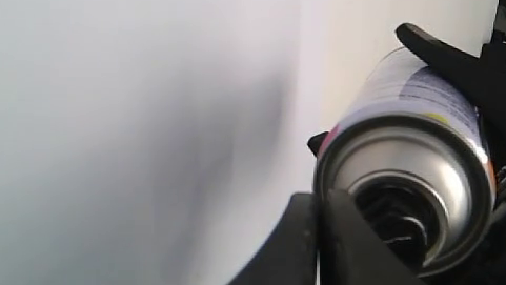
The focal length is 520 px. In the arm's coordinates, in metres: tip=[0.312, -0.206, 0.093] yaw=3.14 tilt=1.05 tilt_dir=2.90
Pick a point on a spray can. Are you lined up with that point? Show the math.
Spray can: pixel (405, 150)
Going straight down, the gripper lands at: (17, 114)
Offset right in the image ~ 0.046 m
Offset up in the image ~ -0.001 m
Image right, in the arm's axes = (cos(yaw), sin(yaw)) = (cos(3.14), sin(3.14)) = (-1.000, 0.002)
Image up, in the arm's axes = (-sin(yaw), cos(yaw)) = (-0.002, -1.000)
Move = offset right * image right + offset up * image up = 0.046 * (-1.000, 0.002) + (-0.001) * (-0.002, -1.000) = (-0.046, 0.001) m
Target = tip + move = (0.312, -0.206) + (-0.046, 0.001) = (0.266, -0.205) m
Distance to move = sqrt((-0.046)**2 + 0.001**2) = 0.046 m
Lined up (within 0.02 m)? 0.046 >= 0.02, so no
